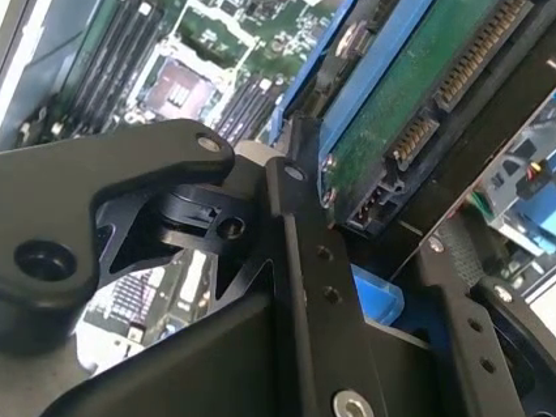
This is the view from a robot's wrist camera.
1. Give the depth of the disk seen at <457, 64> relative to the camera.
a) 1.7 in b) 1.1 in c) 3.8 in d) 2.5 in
c
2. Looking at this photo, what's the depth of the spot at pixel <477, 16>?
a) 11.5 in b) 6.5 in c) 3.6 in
c
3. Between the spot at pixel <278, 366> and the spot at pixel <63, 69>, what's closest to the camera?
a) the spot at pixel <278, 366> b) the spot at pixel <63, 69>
a
